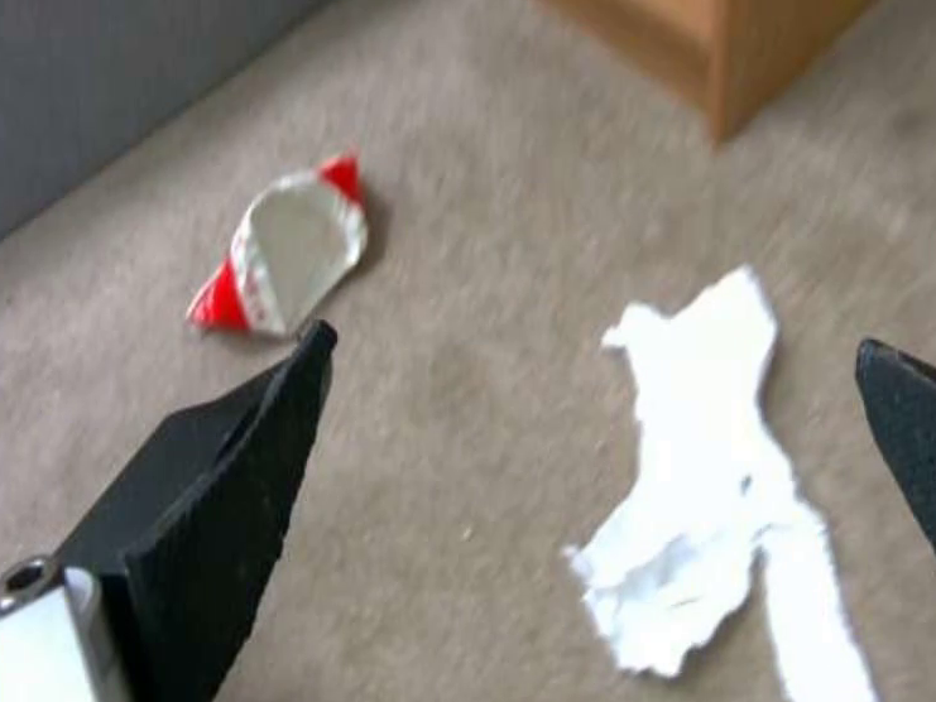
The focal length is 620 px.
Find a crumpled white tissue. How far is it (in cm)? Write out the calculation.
Pixel: (701, 495)
Edge pixels: (567, 556), (802, 492)
Size in pixels = sqrt((802 - 567)^2 + (556 - 492)^2) = 244 px
Physical size ≈ 13.7 cm
Depth = focal length * physical size / size in pixels = 620 * 13.7 / 244 = 34.8 cm
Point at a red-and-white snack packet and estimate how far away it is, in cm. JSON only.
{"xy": [283, 246], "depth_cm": 46.4}
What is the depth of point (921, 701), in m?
0.300
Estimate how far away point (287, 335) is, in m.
0.481
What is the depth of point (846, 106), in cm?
50.1
